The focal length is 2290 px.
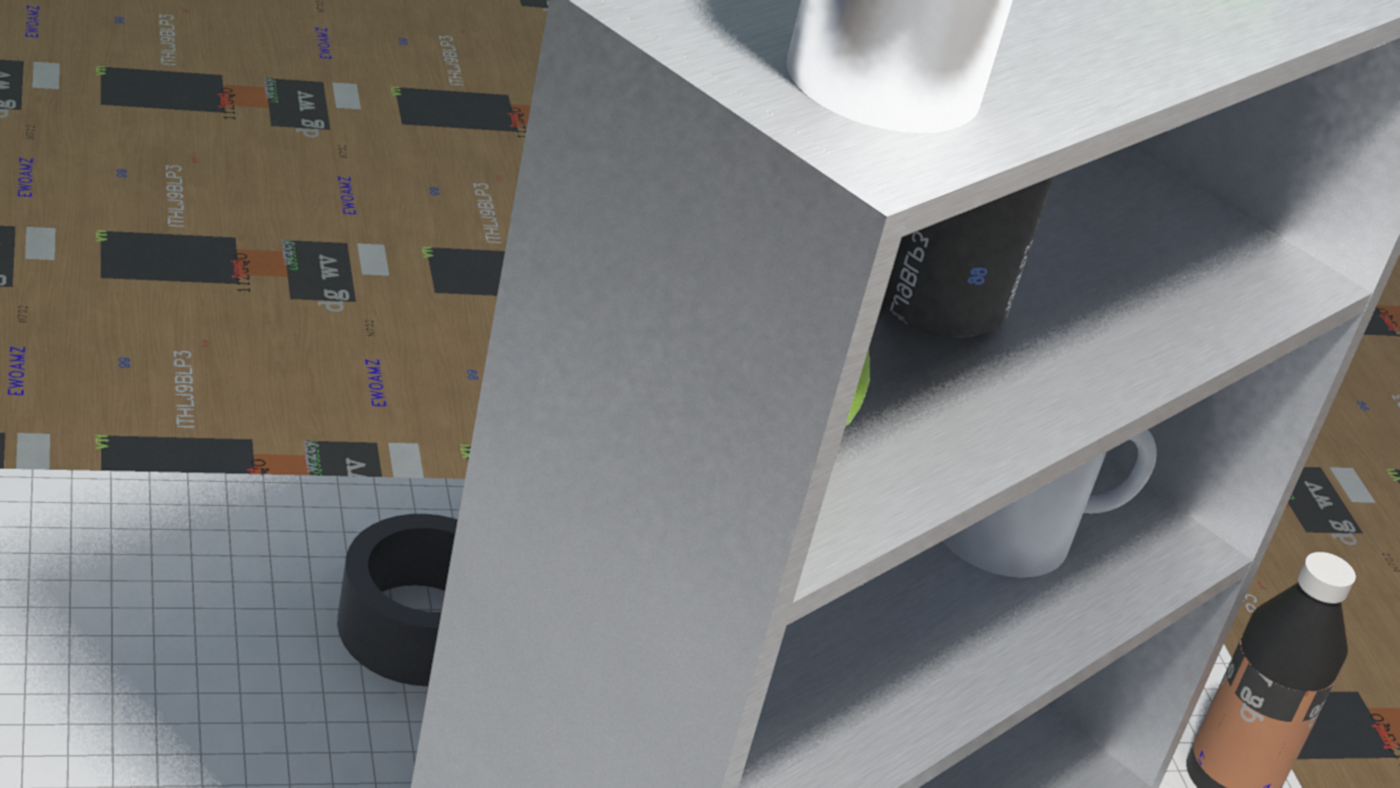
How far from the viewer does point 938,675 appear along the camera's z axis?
1.164 metres

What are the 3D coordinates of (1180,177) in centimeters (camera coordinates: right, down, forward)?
(26.2, -11.8, 124.8)

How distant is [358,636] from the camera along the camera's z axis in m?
1.362

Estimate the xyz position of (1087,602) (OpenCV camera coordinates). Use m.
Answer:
(0.209, 0.113, 1.235)

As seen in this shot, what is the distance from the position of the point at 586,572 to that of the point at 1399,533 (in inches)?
80.04

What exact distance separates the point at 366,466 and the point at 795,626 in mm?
1393

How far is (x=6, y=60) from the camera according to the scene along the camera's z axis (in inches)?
119.14

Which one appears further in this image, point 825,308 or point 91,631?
point 91,631

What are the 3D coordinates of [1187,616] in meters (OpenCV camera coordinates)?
(0.286, 0.131, 1.341)

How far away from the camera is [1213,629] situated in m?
1.330

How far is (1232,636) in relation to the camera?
2563mm

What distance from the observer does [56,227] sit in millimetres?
2746

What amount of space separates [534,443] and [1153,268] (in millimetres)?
370

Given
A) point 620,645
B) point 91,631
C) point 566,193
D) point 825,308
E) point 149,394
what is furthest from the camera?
point 149,394

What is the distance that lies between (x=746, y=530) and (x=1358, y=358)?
2382mm

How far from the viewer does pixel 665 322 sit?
882 mm

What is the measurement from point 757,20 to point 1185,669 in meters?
0.622

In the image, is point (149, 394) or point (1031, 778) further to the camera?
point (149, 394)

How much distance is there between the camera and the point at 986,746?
1.402 metres

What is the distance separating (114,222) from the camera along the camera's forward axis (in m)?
2.778

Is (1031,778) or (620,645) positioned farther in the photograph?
(1031,778)

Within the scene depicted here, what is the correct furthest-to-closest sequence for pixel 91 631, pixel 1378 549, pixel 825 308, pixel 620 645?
pixel 1378 549 > pixel 91 631 > pixel 620 645 > pixel 825 308

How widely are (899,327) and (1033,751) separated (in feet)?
1.420
